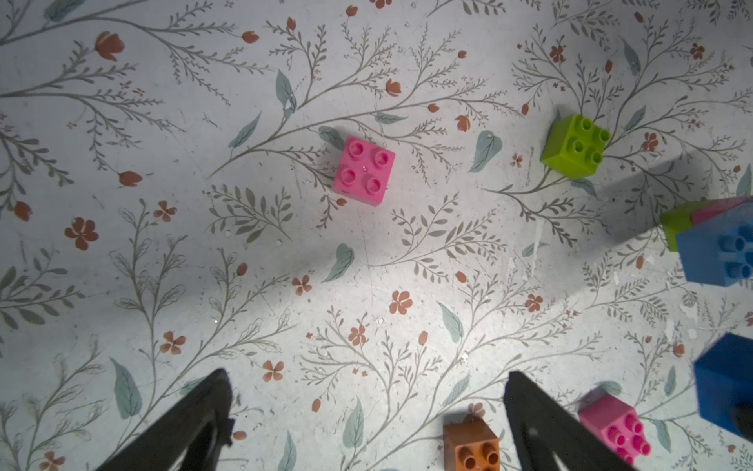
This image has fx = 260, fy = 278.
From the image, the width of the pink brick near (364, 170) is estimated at 0.031 meters.
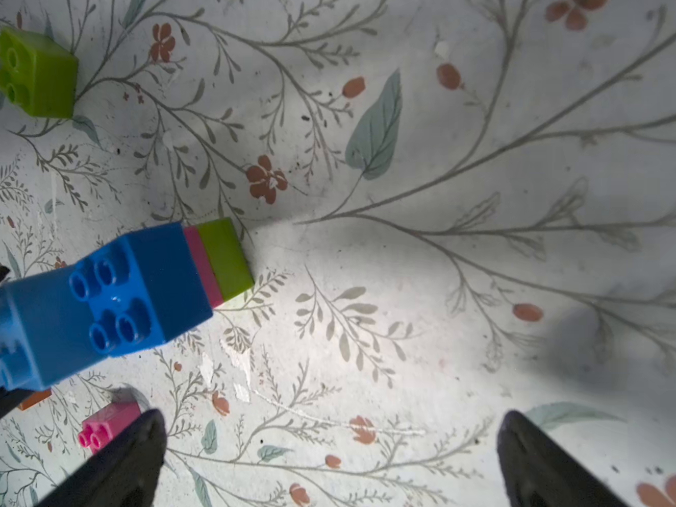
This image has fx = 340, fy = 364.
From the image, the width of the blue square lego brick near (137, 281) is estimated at 0.035 meters.
